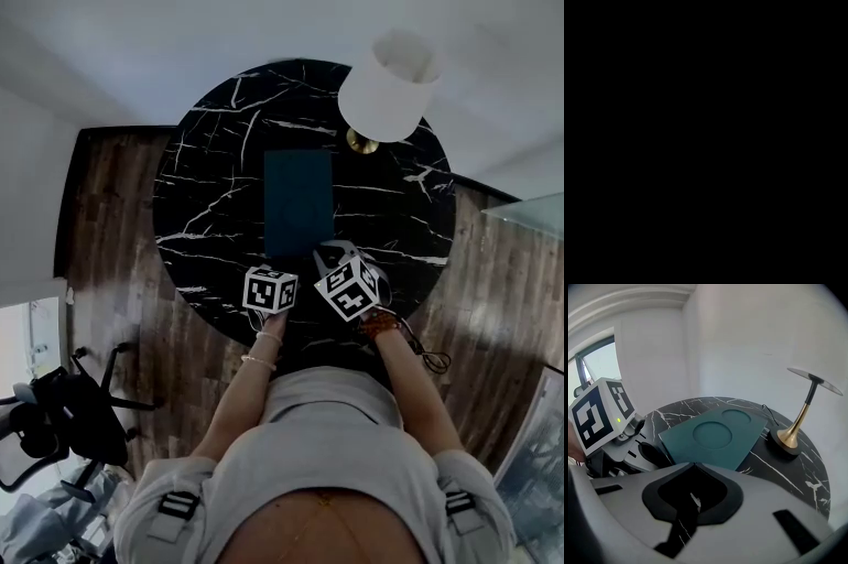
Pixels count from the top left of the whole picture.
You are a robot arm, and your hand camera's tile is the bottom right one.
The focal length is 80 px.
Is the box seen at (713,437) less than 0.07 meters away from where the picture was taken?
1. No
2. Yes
1. No
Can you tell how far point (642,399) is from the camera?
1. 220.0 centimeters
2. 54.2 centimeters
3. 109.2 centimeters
3. 109.2 centimeters
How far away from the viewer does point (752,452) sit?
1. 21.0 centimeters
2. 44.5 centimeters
1. 21.0 centimeters
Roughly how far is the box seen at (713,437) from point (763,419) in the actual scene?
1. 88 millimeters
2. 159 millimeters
2. 159 millimeters
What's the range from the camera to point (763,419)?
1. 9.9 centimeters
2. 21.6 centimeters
2. 21.6 centimeters
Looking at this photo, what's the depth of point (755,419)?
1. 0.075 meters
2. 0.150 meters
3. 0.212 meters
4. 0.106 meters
3. 0.212 meters
